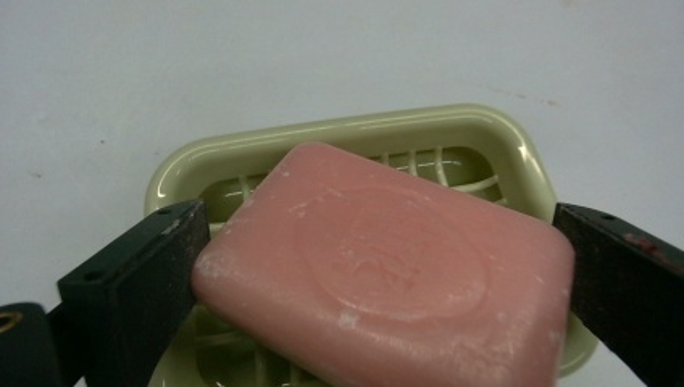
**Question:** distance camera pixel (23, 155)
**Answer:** Depth: 14.2 centimetres.

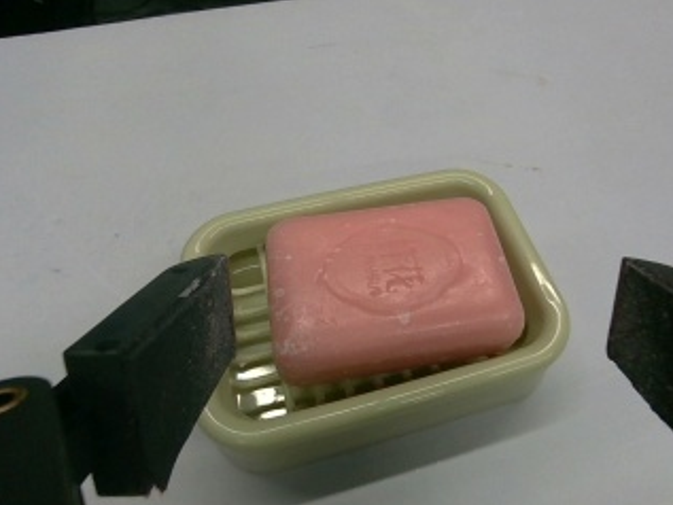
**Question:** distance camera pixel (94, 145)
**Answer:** Depth: 24.0 centimetres.

